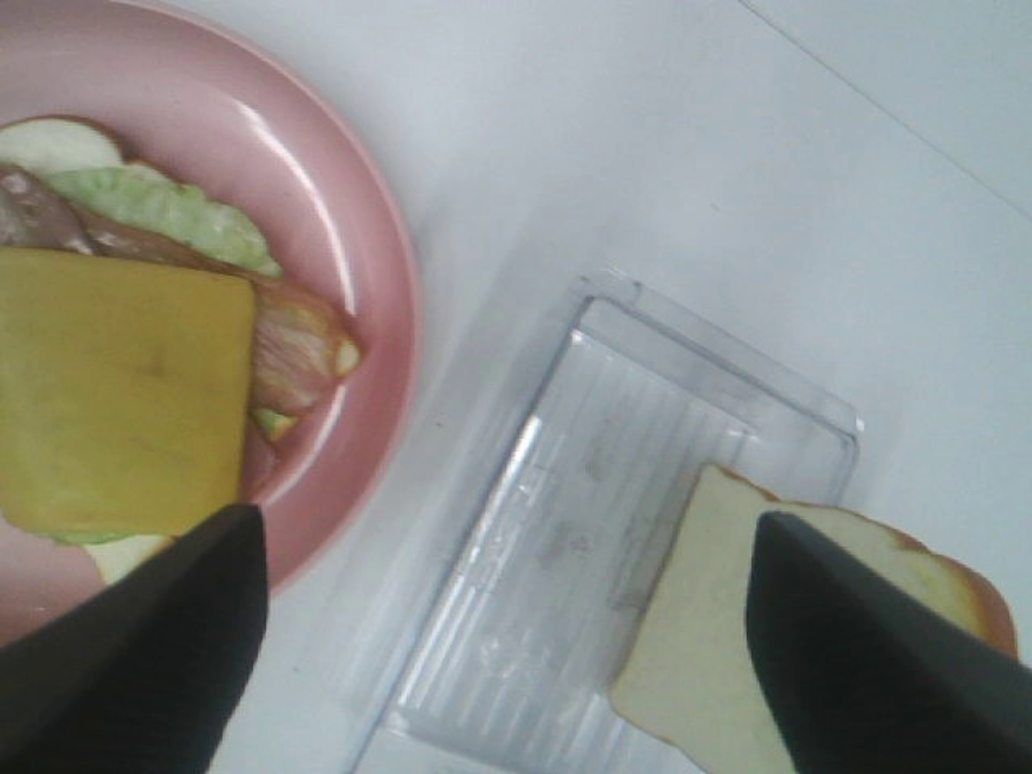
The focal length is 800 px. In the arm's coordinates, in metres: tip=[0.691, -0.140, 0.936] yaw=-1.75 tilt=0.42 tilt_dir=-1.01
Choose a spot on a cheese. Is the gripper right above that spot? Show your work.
Cheese: at (126, 353)
Going straight down, the gripper lands at: (347, 404)
Error right in the picture ≈ -0.067 m
Error up in the picture ≈ 0.021 m
Picture right, in the arm's axes = (cos(yaw), sin(yaw)) = (cos(-1.75), sin(-1.75)) = (-0.178, -0.984)
Picture up, in the arm's axes = (-sin(yaw), cos(yaw)) = (0.984, -0.178)
Move = error right * picture right + error up * picture up = -0.067 * (-0.178, -0.984) + 0.021 * (0.984, -0.178) = (0.033, 0.062) m
Goal = tip + move = (0.691, -0.140) + (0.033, 0.062) = (0.724, -0.078) m
Distance to move = sqrt(0.033^2 + 0.062^2) = 0.070 m
Lined up (within 0.02 m)? 0.070 >= 0.02, so no
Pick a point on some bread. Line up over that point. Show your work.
Bread: at (686, 686)
Going straight down, the gripper lands at: (347, 404)
Error right in the picture ≈ 0.117 m
Error up in the picture ≈ -0.104 m
Picture right, in the arm's axes = (cos(yaw), sin(yaw)) = (cos(-1.75), sin(-1.75)) = (-0.178, -0.984)
Picture up, in the arm's axes = (-sin(yaw), cos(yaw)) = (0.984, -0.178)
Move = error right * picture right + error up * picture up = 0.117 * (-0.178, -0.984) + (-0.104) * (0.984, -0.178) = (-0.123, -0.097) m
Goal = tip + move = (0.691, -0.140) + (-0.123, -0.097) = (0.568, -0.237) m
Distance to move = sqrt((-0.123)^2 + (-0.097)^2) = 0.157 m
Already lined up (within 0.02 m)? 0.157 >= 0.02, so no
